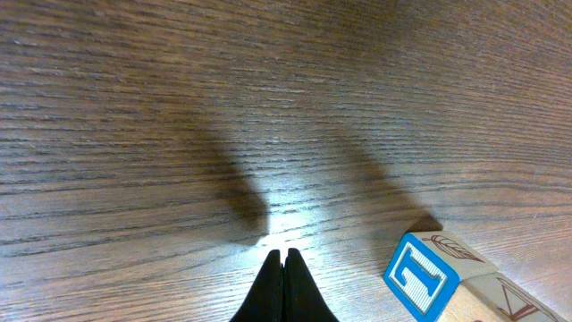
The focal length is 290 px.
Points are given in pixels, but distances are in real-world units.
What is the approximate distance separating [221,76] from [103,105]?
0.092 feet

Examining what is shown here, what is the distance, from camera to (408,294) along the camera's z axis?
0.133 m

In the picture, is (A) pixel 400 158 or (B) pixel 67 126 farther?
(A) pixel 400 158

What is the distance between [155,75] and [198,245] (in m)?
0.053

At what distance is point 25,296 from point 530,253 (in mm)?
296

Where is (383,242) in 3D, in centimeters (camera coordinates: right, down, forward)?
(4.5, 3.8, 13.4)

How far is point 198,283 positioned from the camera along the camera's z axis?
0.099m

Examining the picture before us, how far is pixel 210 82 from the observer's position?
0.074 metres

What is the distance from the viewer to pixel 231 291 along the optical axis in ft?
0.352

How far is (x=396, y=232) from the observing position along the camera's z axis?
0.135 m

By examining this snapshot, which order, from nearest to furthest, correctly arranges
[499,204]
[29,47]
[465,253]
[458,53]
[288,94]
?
1. [29,47]
2. [288,94]
3. [458,53]
4. [465,253]
5. [499,204]

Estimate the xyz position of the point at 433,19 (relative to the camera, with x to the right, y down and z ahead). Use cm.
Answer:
(4.8, -4.7, 9.4)

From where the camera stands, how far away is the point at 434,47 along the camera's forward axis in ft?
0.325

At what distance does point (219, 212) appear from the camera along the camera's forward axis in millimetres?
91

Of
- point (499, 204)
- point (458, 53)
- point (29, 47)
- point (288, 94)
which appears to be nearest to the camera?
point (29, 47)

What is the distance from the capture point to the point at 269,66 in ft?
0.258

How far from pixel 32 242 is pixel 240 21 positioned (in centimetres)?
7.6

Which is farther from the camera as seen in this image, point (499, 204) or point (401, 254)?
point (499, 204)

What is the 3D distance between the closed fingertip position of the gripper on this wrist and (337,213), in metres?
0.030

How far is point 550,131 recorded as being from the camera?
0.508ft

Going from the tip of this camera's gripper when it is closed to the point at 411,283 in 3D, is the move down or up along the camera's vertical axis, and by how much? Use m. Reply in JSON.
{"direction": "down", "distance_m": 0.022}

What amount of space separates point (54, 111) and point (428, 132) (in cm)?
12.0

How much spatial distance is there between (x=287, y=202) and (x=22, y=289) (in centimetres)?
7.7

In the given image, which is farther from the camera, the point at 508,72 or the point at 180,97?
the point at 508,72

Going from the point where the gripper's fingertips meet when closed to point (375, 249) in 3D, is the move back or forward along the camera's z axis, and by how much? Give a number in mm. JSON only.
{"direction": "forward", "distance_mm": 39}

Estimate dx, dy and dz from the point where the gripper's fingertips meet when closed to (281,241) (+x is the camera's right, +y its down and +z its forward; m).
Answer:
(-0.001, -0.004, 0.012)

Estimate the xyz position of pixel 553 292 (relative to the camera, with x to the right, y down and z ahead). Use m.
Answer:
(0.274, 0.135, 0.295)
